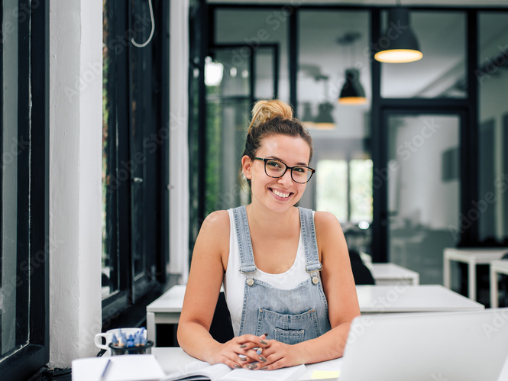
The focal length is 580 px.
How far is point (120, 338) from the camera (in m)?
1.182
